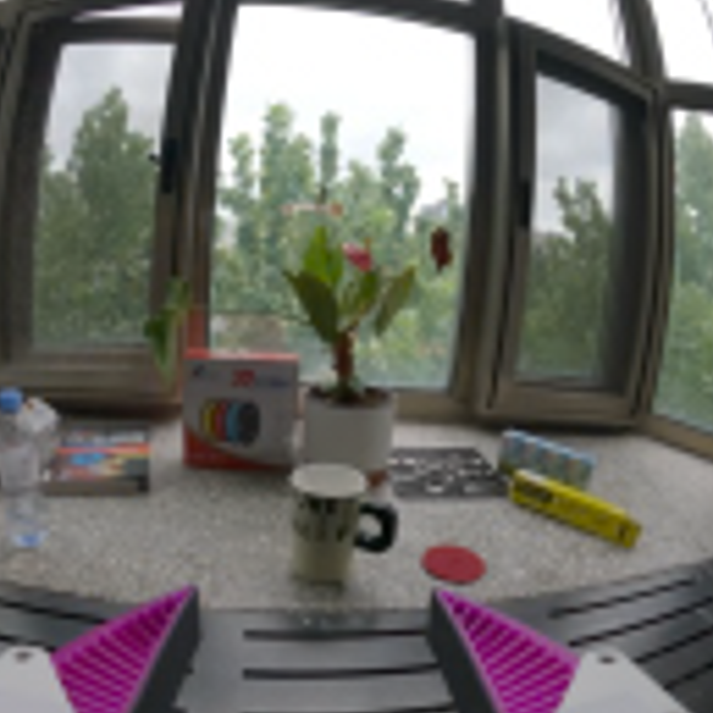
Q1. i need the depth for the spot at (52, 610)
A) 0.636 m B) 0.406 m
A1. B

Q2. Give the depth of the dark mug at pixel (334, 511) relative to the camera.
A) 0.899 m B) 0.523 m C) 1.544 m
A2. B

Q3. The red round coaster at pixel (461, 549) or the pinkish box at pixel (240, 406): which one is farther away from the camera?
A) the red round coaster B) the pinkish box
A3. B

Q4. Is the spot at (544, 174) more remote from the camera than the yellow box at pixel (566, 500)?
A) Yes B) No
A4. A

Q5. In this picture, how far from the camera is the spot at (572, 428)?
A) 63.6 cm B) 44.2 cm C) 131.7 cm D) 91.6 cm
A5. C

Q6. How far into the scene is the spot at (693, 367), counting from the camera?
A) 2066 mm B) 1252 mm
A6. B

